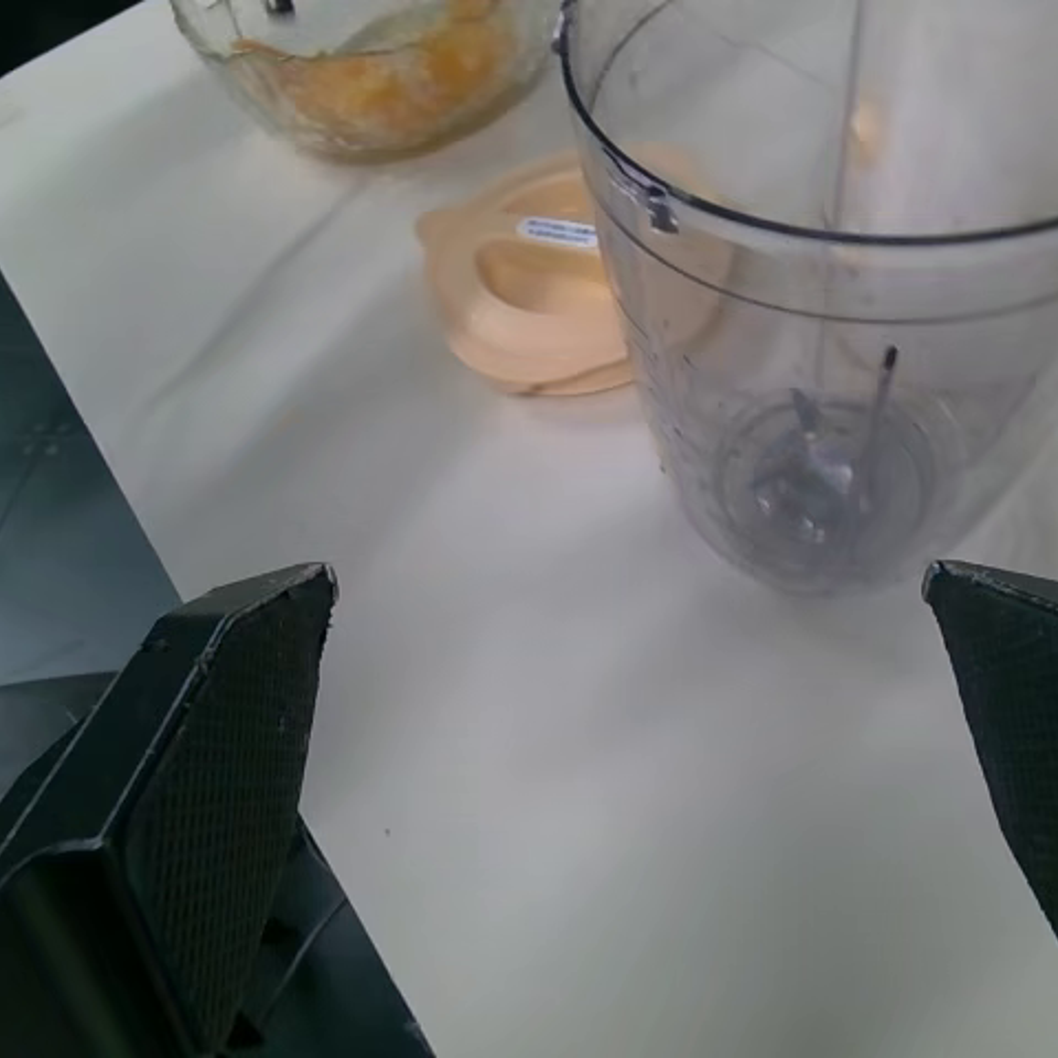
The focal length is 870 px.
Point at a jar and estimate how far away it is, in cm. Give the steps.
Pixel: (353, 78)
Edge pixels: (223, 80), (532, 80)
Span in pixels = 532 − 223 = 309 px
True span ≈ 15.5 cm
Depth = focal length × true span / span in pixels = 870 × 15.5 / 309 = 43.6 cm
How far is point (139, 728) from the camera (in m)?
0.062
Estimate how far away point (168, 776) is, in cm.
6.0
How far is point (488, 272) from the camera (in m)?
0.365
